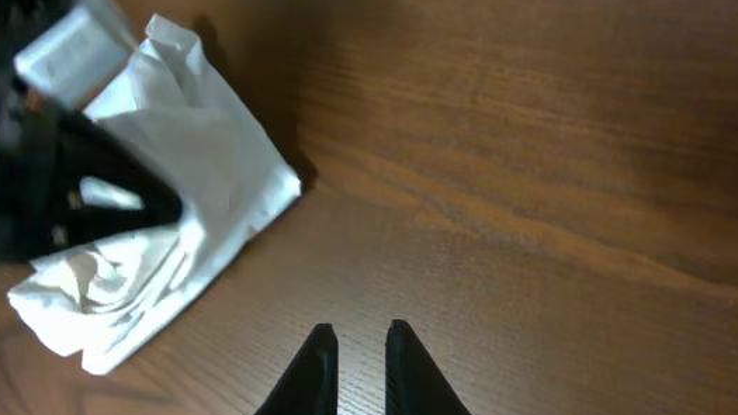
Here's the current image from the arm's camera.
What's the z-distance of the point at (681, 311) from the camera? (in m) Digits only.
0.245
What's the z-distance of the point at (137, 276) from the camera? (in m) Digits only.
0.315
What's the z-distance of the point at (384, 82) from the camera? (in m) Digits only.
0.324
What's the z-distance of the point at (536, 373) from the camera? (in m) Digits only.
0.262
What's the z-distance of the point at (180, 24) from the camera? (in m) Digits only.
0.400
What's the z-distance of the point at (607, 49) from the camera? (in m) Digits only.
0.278
